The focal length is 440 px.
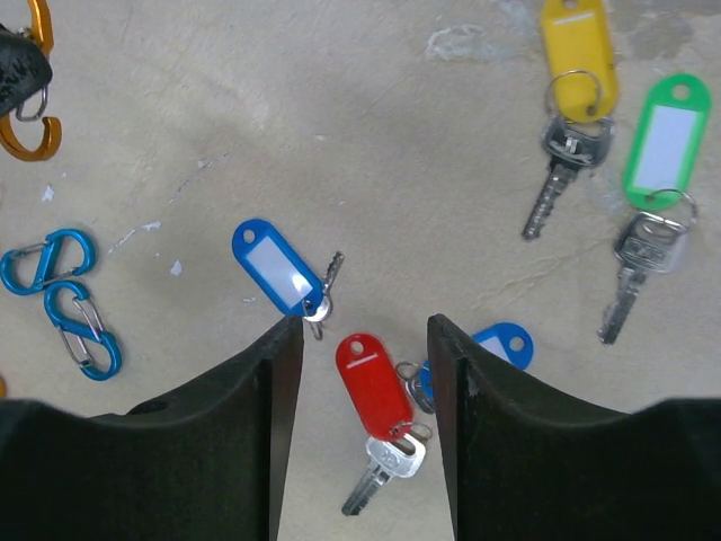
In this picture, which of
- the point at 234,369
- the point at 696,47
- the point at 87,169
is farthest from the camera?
the point at 87,169

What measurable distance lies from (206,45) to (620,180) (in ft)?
0.57

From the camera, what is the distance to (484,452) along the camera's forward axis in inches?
3.03

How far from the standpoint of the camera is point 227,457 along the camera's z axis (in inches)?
2.74

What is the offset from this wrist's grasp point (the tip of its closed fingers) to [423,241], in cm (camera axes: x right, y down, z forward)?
(2.4, -3.0, 3.2)

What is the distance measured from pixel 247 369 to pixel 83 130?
167mm

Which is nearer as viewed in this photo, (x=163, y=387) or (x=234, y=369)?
(x=234, y=369)

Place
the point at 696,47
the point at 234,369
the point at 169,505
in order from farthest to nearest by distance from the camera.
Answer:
1. the point at 696,47
2. the point at 234,369
3. the point at 169,505

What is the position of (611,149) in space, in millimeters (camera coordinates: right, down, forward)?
(92, -48, 165)

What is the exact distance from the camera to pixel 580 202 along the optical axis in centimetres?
17.0

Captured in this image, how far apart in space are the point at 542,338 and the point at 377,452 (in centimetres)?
8.7

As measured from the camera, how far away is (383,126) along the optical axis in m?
0.18

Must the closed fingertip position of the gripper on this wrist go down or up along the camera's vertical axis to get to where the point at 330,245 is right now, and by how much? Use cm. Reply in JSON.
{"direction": "up", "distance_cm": 2.9}

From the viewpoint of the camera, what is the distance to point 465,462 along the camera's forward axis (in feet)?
0.30

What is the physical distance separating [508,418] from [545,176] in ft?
0.43

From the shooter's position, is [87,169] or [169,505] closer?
[169,505]

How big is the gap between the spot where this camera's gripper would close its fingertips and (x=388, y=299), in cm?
3.9

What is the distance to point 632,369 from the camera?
0.578 feet

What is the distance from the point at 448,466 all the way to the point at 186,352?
14.1 centimetres

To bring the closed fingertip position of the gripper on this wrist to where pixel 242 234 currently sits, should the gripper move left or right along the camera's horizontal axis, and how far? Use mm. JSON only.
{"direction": "left", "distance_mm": 53}

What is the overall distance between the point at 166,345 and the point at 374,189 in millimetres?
121

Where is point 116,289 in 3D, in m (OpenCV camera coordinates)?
(-0.118, 0.006, 0.206)

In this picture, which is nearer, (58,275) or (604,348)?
(604,348)

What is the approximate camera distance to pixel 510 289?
0.18 meters

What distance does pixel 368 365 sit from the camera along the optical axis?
0.617 ft

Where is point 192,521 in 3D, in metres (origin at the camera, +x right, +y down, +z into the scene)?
(-0.026, 0.035, 0.063)

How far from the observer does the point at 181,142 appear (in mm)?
190
